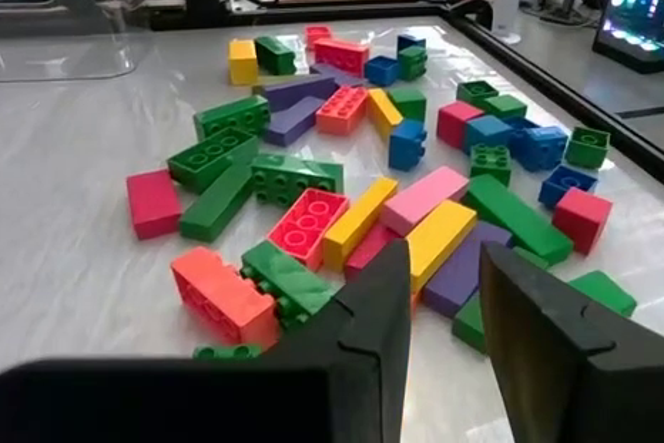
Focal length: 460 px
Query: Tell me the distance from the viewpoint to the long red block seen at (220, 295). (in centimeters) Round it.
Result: 24 cm
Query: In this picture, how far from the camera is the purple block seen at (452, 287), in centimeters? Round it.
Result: 27 cm
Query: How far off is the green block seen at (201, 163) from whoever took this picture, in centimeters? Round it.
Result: 34 cm
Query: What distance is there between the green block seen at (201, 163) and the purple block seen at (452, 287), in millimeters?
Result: 206 mm
